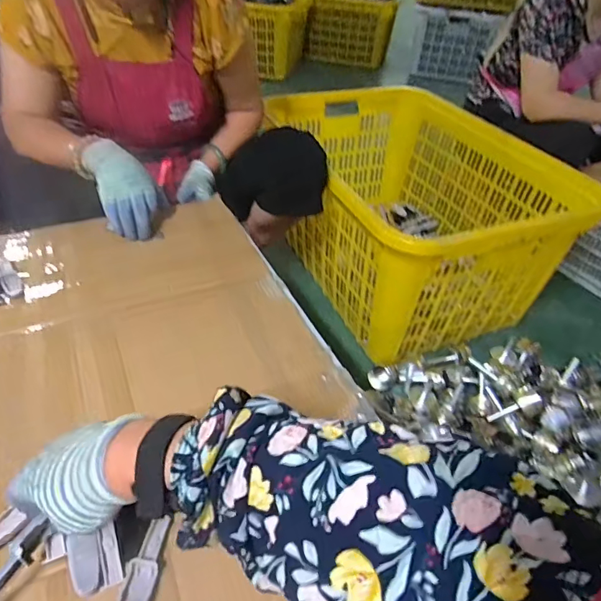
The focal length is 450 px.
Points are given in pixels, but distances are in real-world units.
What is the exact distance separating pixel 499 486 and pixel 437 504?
0.03m

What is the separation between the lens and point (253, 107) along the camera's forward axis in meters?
1.03

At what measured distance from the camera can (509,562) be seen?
18.1 centimetres

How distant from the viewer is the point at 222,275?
0.67m

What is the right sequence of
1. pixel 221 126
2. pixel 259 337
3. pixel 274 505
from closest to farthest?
pixel 274 505, pixel 259 337, pixel 221 126

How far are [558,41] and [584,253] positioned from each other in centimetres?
64.6

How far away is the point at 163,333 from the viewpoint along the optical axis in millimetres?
582

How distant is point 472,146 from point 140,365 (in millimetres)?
1231

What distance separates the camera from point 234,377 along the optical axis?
539mm

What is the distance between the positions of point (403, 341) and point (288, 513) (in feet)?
2.77

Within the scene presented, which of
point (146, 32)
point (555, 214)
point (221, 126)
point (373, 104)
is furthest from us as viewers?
point (373, 104)

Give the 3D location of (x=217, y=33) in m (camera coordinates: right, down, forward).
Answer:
(-0.156, -0.504, 0.850)

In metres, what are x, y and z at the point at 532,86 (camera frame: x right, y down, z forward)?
(0.681, -0.627, 1.329)

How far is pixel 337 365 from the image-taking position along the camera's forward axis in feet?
1.84

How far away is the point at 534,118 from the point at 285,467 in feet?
4.72

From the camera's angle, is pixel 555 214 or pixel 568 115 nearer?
pixel 555 214

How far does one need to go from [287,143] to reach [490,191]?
0.70 metres

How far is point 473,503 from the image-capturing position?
0.685ft

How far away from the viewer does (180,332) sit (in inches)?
23.06

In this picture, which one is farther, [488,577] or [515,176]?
[515,176]

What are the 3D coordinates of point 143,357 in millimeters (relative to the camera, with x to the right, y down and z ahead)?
(-193, 70, 550)

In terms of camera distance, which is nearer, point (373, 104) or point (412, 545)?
point (412, 545)

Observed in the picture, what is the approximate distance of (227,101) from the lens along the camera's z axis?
103.0 centimetres
